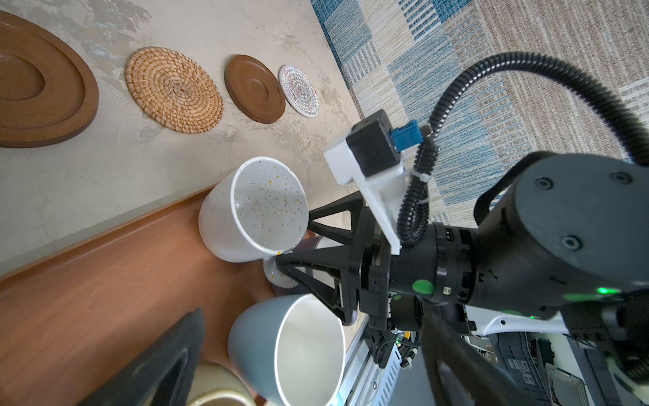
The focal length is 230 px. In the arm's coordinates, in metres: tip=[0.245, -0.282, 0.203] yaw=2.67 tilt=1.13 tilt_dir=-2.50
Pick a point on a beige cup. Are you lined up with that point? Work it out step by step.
Beige cup: at (217, 386)
Where the gripper would land if lowered vertically: (175, 326)
Offset right in the image ≈ 0.011 m
Offset up in the image ≈ -0.033 m
Image right, in the arm's axes = (cos(yaw), sin(yaw)) = (cos(2.67), sin(2.67)) = (-0.891, 0.454)
Image up, in the arm's axes = (-sin(yaw), cos(yaw)) = (-0.454, -0.891)
Move = offset right × image right + offset up × image up = 0.011 × (-0.891, 0.454) + (-0.033) × (-0.454, -0.891) = (0.005, 0.034) m
New position = tip + move = (0.245, -0.282) + (0.005, 0.034) = (0.250, -0.248) m
Distance to move = √(0.005² + 0.034²) = 0.034 m
Lined up (within 0.02 m)? 0.034 ≥ 0.02, so no
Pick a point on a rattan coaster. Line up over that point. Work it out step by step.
Rattan coaster: at (172, 88)
Where the gripper would land if lowered vertically: (175, 326)
Offset right in the image ≈ -0.065 m
Offset up in the image ≈ 0.241 m
Image right, in the arm's axes = (cos(yaw), sin(yaw)) = (cos(2.67), sin(2.67)) = (-0.891, 0.454)
Image up, in the arm's axes = (-sin(yaw), cos(yaw)) = (-0.454, -0.891)
Move = offset right × image right + offset up × image up = -0.065 × (-0.891, 0.454) + 0.241 × (-0.454, -0.891) = (-0.051, -0.244) m
New position = tip + move = (0.245, -0.282) + (-0.051, -0.244) = (0.194, -0.526) m
Distance to move = √((-0.051)² + (-0.244)²) = 0.249 m
Already lined up (within 0.02 m)? 0.249 ≥ 0.02, so no
